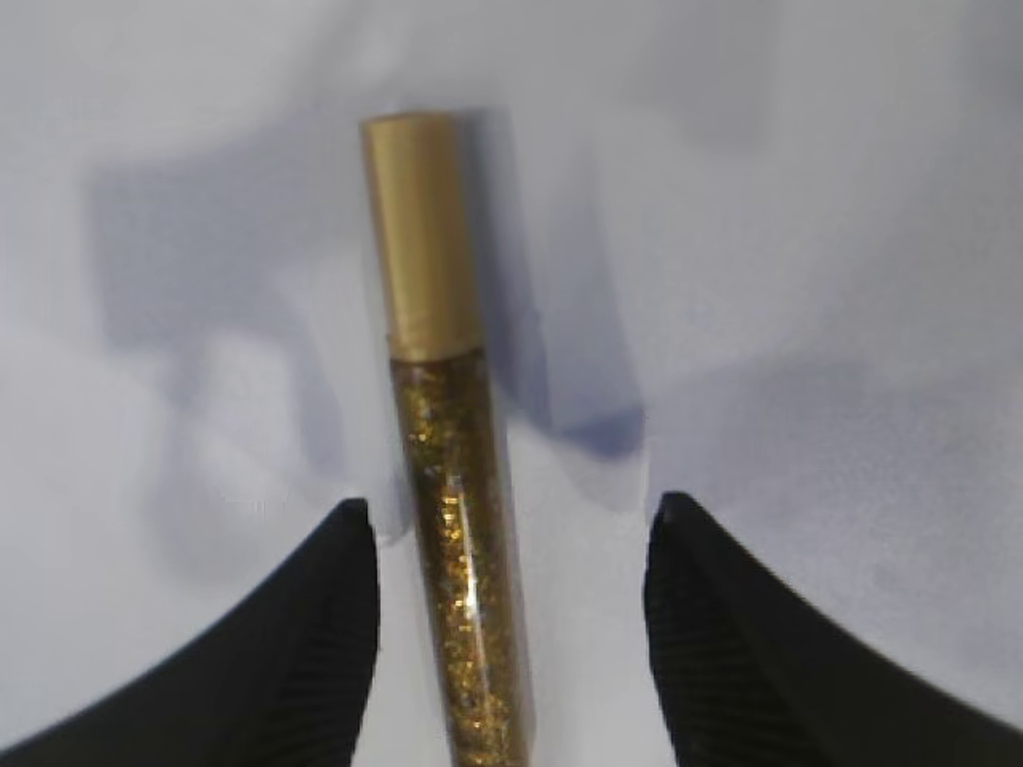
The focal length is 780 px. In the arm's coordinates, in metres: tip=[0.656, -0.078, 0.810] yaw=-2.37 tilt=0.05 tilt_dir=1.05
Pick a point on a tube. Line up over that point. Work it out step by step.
Tube: pixel (445, 481)
Where the gripper would land: (507, 518)
Gap right in the picture ≈ -0.009 m
Gap up in the picture ≈ 0.008 m
Picture right, in the arm's axes = (cos(yaw), sin(yaw)) = (cos(-2.37), sin(-2.37)) = (-0.717, -0.697)
Picture up, in the arm's axes = (-sin(yaw), cos(yaw)) = (0.697, -0.717)
Move = gap right × picture right + gap up × picture up = -0.009 × (-0.717, -0.697) + 0.008 × (0.697, -0.717) = (0.012, 0.001) m
Target = tip + move = (0.656, -0.078) + (0.012, 0.001) = (0.668, -0.077) m
Length of the move = √(0.012² + 0.001²) = 0.012 m
Already lined up (within 0.02 m)? 0.012 < 0.02, so yes
